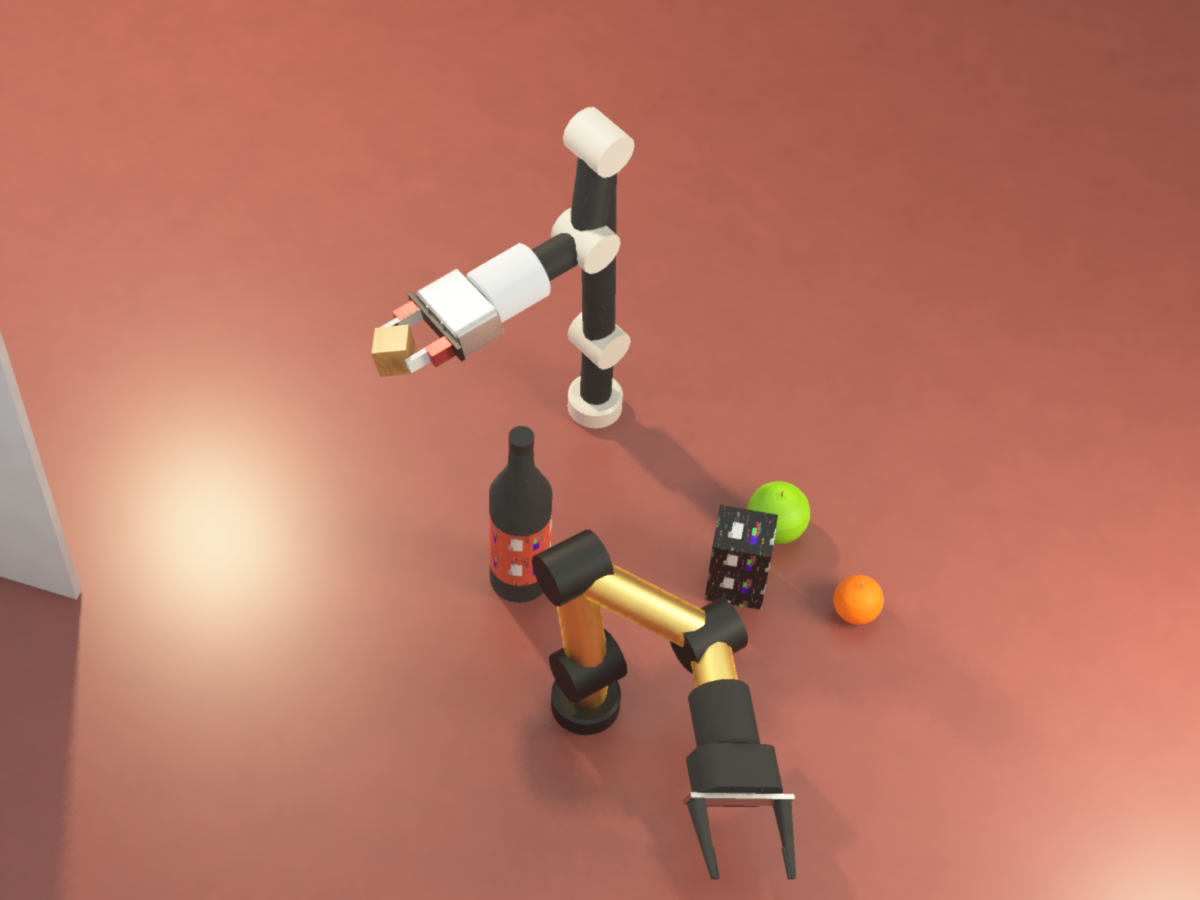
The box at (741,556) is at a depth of 2.49 meters.
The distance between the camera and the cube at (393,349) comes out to 2.29 meters.
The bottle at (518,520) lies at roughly 2.42 meters from the camera.
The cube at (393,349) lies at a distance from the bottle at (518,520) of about 0.27 meters.
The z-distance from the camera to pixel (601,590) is 2.29 meters.
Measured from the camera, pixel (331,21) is 3.18 meters away.
